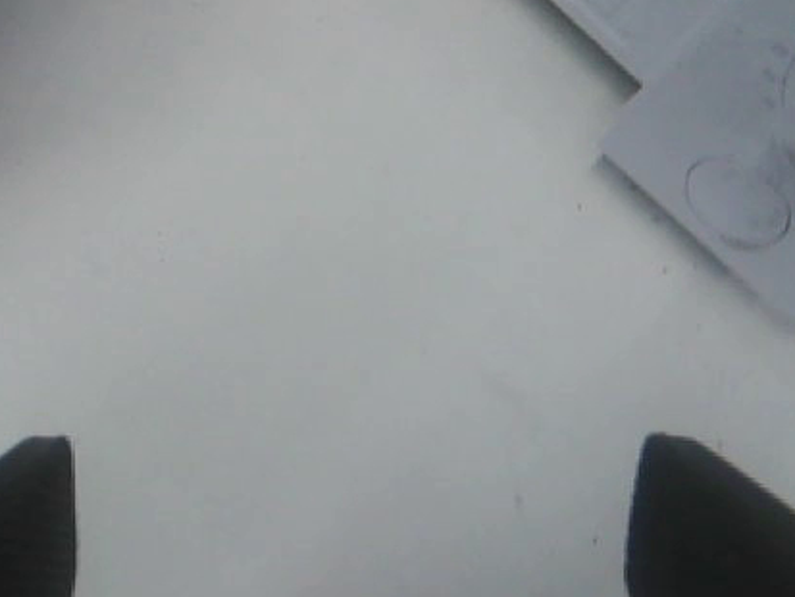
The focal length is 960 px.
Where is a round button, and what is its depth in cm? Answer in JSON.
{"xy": [732, 197], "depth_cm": 31.8}
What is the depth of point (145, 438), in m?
0.299
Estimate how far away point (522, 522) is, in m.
0.313
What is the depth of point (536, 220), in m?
0.356
